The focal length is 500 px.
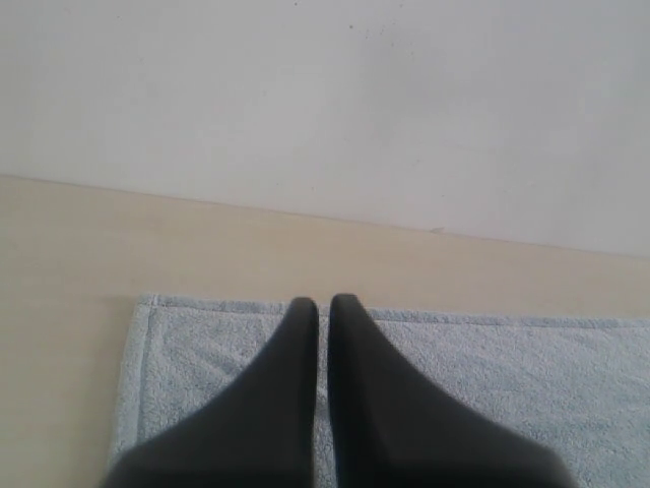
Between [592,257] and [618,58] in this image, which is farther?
[592,257]

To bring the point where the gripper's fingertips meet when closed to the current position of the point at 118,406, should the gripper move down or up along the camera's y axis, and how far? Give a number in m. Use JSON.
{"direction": "down", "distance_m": 0.119}

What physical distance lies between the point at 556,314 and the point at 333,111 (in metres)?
0.404

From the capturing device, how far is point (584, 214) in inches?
32.71

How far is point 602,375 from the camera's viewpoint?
1.904 ft

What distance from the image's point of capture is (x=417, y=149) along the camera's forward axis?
73.0 centimetres

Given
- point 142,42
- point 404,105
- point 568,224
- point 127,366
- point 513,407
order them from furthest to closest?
1. point 568,224
2. point 404,105
3. point 142,42
4. point 513,407
5. point 127,366

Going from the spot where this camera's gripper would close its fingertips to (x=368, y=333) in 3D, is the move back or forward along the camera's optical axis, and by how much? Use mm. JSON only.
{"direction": "back", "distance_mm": 25}

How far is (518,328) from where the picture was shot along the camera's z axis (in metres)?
0.625

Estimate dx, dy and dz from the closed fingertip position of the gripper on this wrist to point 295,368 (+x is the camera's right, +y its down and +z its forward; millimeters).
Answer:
(-6, -8, -39)

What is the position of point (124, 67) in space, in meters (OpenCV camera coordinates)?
(-0.244, -0.189, 0.619)

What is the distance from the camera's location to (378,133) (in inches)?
27.86

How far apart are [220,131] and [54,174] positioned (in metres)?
0.232

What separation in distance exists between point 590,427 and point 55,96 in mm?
711

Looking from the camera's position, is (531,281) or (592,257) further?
(592,257)

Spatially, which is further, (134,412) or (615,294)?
(615,294)

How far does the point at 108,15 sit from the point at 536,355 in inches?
25.00

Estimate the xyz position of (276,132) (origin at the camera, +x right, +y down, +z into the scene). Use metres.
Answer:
(-0.064, -0.122, 0.689)

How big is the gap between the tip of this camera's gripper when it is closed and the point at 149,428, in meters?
0.339

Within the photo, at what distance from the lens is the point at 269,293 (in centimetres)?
58.0

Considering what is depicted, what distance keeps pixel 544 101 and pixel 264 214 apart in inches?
16.99

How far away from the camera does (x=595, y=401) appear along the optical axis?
540mm

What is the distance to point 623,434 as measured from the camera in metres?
0.505

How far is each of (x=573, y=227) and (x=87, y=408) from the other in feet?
2.502

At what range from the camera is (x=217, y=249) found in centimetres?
63.5

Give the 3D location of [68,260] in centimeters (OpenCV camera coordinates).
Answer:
(-28.1, 4.3, 55.6)

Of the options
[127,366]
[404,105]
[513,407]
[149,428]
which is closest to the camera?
[149,428]
